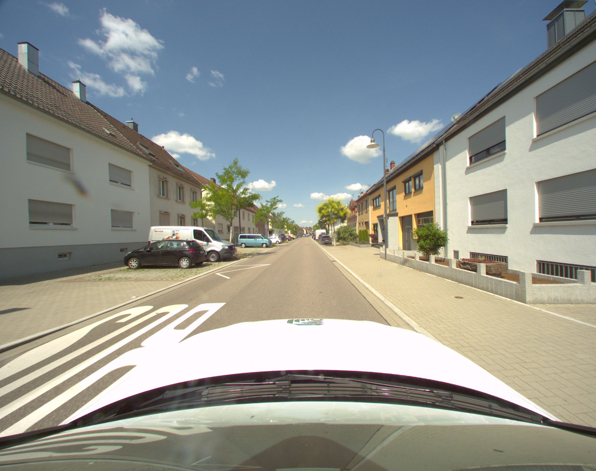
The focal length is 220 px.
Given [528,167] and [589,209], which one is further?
[528,167]

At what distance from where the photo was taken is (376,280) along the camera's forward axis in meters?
7.27

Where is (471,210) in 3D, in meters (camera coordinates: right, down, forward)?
(8.27, -1.12, 10.89)

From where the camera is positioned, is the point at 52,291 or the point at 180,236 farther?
the point at 180,236

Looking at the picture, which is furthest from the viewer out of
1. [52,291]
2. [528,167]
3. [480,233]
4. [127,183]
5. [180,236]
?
[127,183]

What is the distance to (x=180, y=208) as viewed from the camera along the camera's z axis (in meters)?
21.6

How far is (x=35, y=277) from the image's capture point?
9845 mm

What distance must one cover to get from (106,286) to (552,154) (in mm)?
15526

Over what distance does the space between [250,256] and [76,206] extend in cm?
1070

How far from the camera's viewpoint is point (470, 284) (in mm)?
5834

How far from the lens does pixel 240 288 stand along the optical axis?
22.3 feet

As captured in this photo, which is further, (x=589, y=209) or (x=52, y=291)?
(x=52, y=291)

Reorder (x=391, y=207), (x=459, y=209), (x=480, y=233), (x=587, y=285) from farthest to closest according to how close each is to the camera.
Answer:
(x=391, y=207) → (x=459, y=209) → (x=480, y=233) → (x=587, y=285)

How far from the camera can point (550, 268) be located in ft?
24.8

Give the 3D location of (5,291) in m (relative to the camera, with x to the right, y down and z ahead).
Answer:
(-10.14, 1.92, 7.62)

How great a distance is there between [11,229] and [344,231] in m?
36.5

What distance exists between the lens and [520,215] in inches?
324

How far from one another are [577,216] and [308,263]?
9.90 meters

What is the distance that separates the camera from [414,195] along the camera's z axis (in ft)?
54.7

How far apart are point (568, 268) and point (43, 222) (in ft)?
67.2

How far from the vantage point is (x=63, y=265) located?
11033 millimetres

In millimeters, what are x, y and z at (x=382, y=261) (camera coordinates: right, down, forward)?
(4208, 1401, 11678)

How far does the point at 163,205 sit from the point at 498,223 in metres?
22.5
